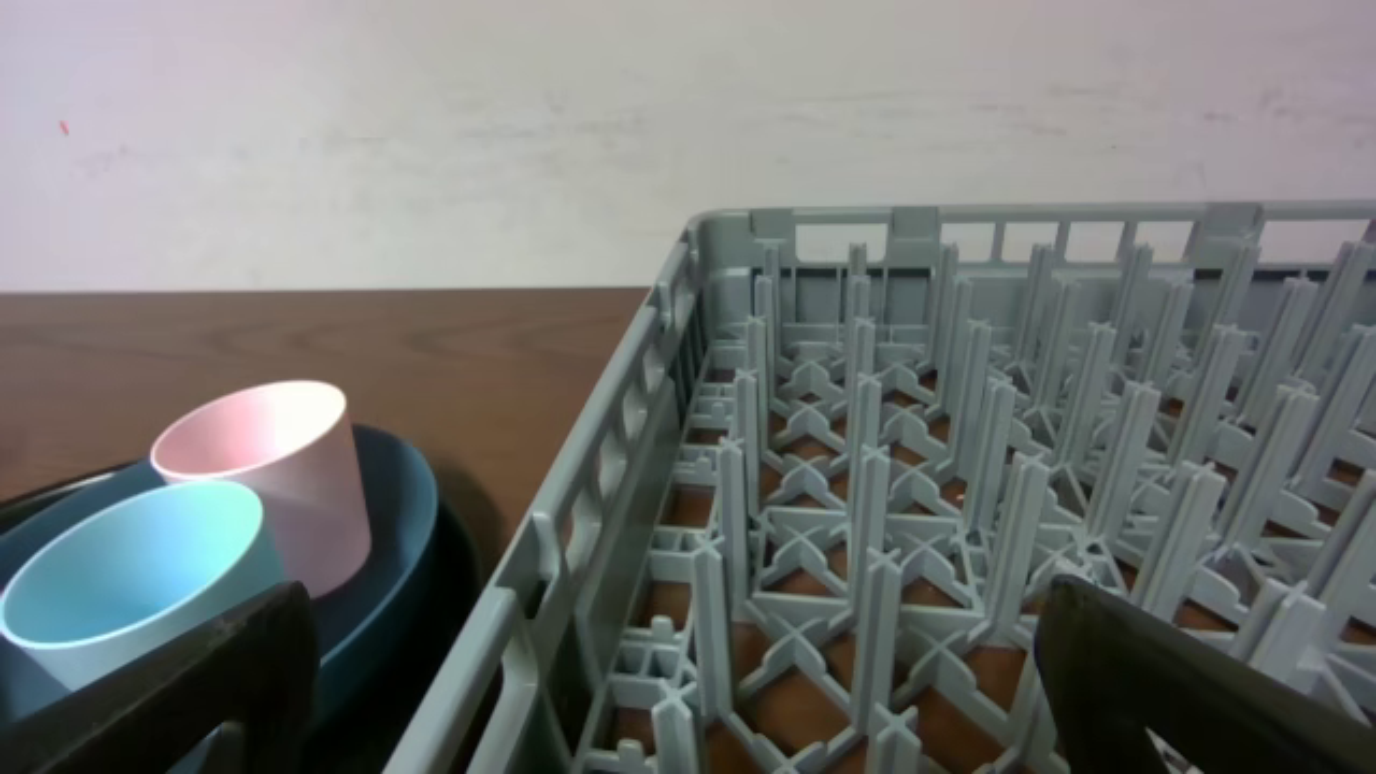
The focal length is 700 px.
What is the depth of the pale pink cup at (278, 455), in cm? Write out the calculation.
Physical size ≈ 9.1 cm
Edge pixels: (211, 402), (369, 528)
Size in the image = √((369 − 211)² + (528 − 402)²) = 202 px
Depth = focal length × physical size ÷ size in the image = 700 × 9.1 ÷ 202 = 31.5 cm
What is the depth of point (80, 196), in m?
0.668
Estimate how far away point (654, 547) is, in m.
0.330
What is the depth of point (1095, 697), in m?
0.083
